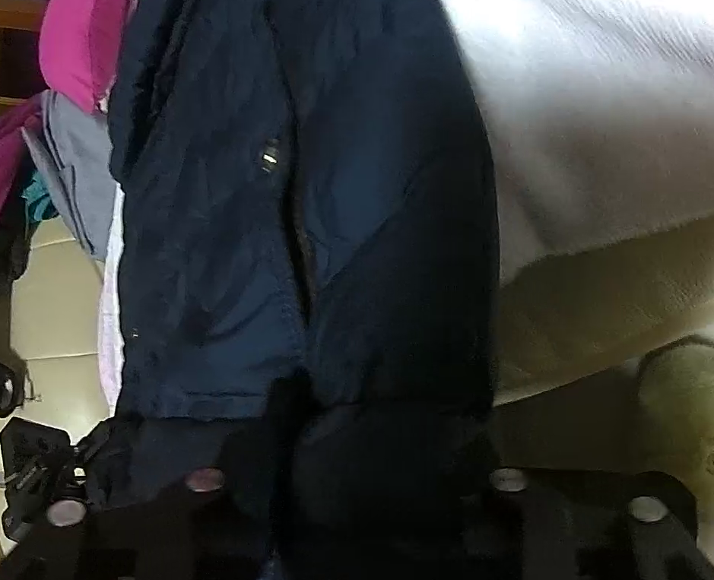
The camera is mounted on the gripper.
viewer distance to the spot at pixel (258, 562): 2.8 inches.
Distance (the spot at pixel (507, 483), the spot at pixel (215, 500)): 2.2 inches.
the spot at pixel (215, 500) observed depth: 3.1 inches.
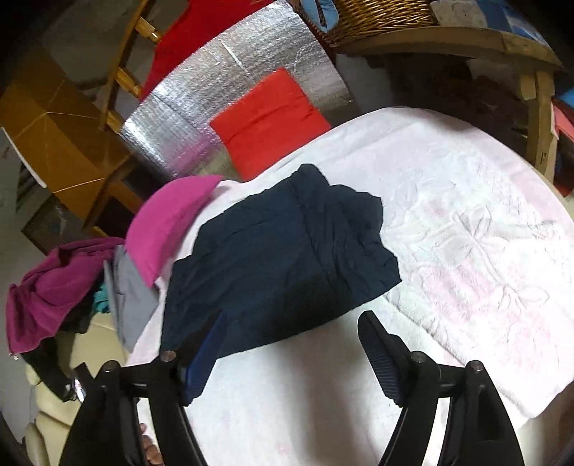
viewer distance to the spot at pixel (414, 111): 17.8 inches.
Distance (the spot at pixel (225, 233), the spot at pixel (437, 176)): 17.1 inches.
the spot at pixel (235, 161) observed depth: 30.8 inches.
